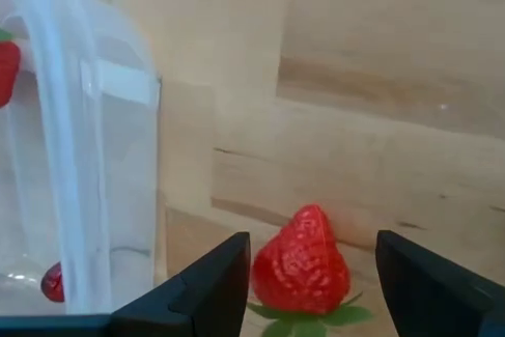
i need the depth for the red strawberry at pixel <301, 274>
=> 11 centimetres
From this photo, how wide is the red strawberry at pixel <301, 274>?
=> 3 centimetres
